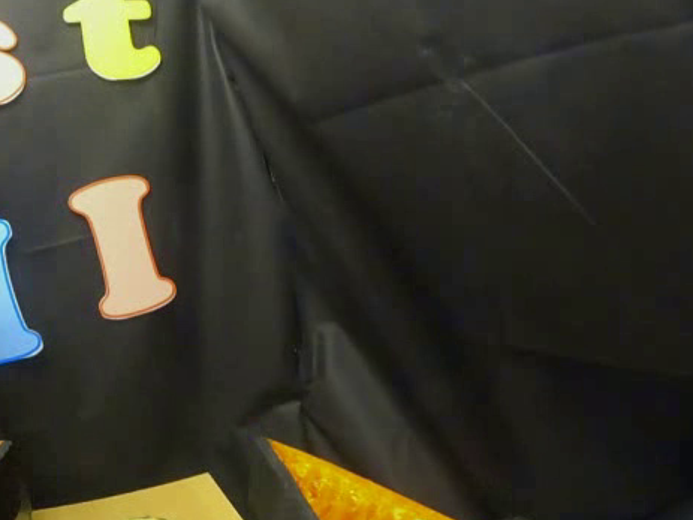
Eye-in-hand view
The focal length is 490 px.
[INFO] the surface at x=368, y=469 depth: 76 cm
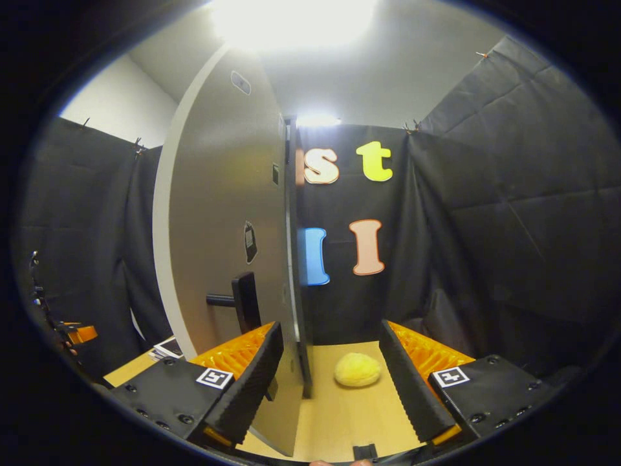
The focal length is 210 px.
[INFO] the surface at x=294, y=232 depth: 42 cm
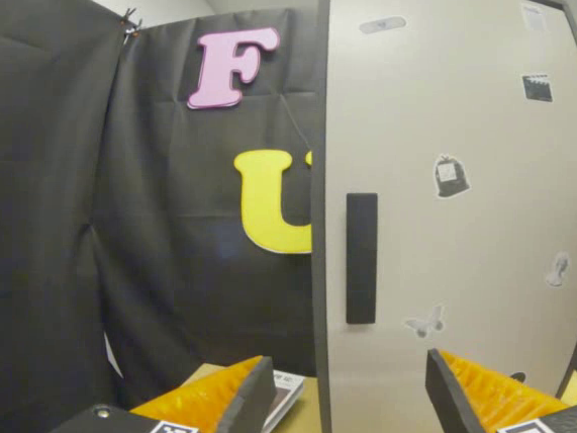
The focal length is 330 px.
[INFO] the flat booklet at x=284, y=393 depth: 67 cm
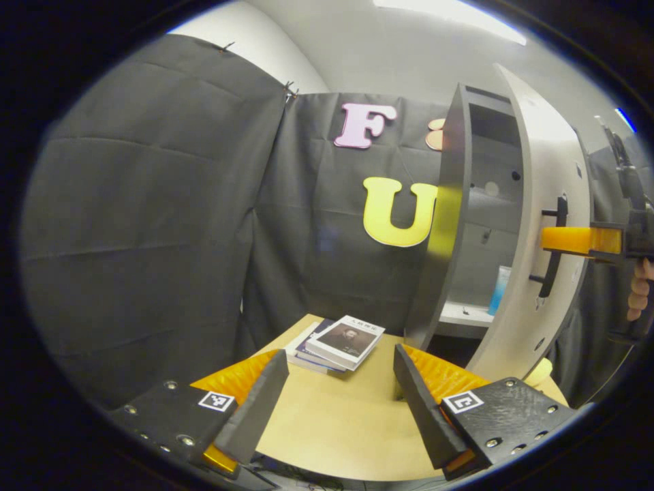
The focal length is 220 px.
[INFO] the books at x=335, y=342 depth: 63 cm
